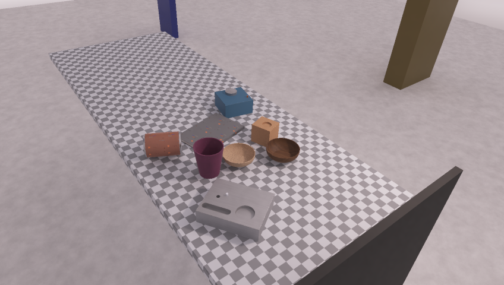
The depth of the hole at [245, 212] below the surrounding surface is 0.009 meters.
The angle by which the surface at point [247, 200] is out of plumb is 90 deg.
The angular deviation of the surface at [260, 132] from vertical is 0 deg.
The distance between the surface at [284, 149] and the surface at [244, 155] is 0.134 meters.
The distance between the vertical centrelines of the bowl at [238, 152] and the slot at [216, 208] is 0.243 meters.
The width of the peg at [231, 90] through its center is 0.044 meters.
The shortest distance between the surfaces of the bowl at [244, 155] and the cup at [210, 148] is 0.015 meters.
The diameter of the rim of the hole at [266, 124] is 0.032 meters.
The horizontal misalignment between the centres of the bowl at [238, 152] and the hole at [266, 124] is 0.143 meters.
